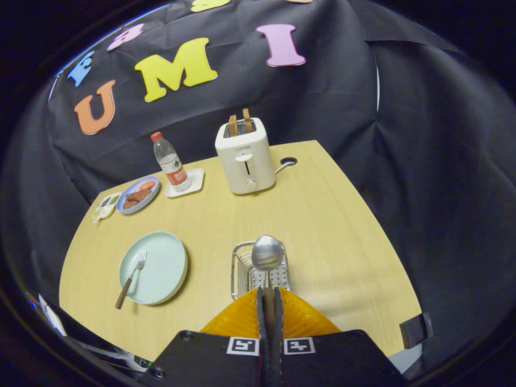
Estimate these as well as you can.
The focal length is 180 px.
The white toaster seen at (242, 149) measures 0.117 meters across.
